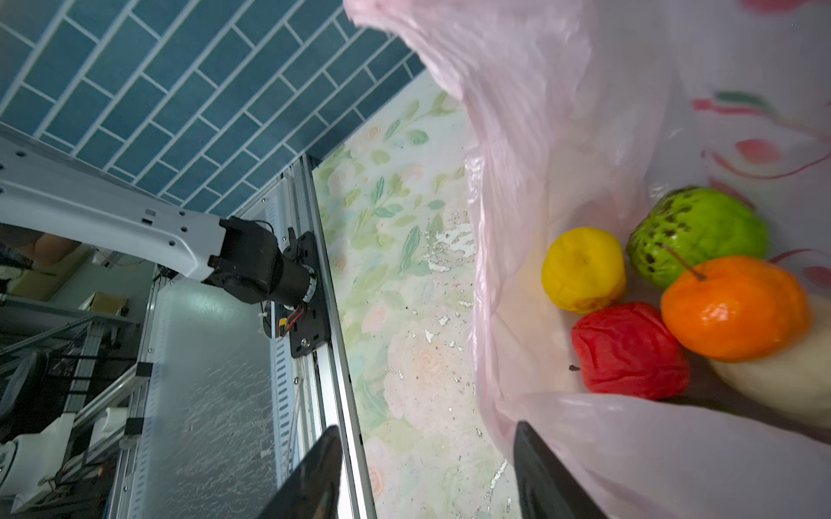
Camera view: the fruit at <733, 310> left or right of the gripper? Answer in a sentence. -> To line up with the fruit at <733, 310>, the gripper must shift right.
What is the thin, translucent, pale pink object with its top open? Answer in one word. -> Bag
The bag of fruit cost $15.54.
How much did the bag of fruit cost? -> The bag of fruit cost $15.54.
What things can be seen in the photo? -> There is a plastic bag holding colourful fruit, a floral-patterned surface, a tiled wall, a robot arm on a metal frame and dark gripper fingertips.
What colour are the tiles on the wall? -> Blue with pale grout
